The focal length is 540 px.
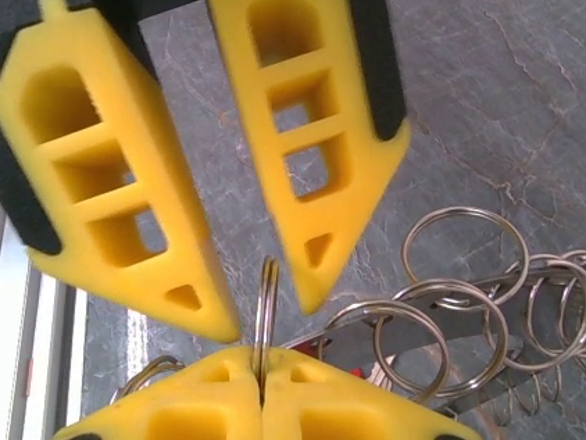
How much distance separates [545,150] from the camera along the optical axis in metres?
0.32

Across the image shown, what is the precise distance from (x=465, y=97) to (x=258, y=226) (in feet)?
0.51

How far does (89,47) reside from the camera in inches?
3.06

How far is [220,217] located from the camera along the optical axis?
0.32 meters

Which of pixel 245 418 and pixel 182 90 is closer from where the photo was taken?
pixel 245 418

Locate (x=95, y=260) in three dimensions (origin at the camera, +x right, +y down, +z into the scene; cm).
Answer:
(-3.3, 0.7, 8.9)

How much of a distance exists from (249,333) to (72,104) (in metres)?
0.21

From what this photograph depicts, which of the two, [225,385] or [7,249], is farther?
[7,249]

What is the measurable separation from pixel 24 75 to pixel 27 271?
271mm

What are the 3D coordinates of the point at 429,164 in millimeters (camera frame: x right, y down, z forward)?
(80, -33, 321)

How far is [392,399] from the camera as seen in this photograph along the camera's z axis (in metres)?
0.08

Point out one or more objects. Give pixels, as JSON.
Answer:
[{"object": "thin grey metal keyring", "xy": [458, 261]}]

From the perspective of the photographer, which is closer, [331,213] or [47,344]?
[331,213]

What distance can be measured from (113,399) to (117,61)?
23.5cm

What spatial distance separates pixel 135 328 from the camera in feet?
0.95

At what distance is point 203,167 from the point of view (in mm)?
337

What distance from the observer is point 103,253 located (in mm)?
90

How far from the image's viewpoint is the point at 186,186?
10.1 cm
